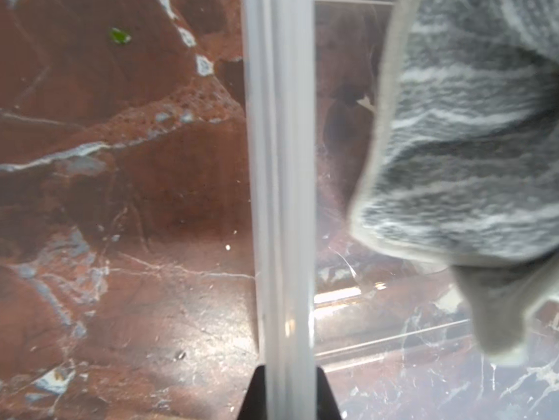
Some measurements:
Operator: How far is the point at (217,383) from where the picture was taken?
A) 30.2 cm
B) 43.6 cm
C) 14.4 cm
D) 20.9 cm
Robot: C)
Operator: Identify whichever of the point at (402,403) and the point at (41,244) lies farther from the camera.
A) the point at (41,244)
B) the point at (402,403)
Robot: B)
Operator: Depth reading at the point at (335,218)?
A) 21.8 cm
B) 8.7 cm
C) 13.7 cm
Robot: C)
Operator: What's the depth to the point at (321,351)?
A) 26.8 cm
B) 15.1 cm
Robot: B)
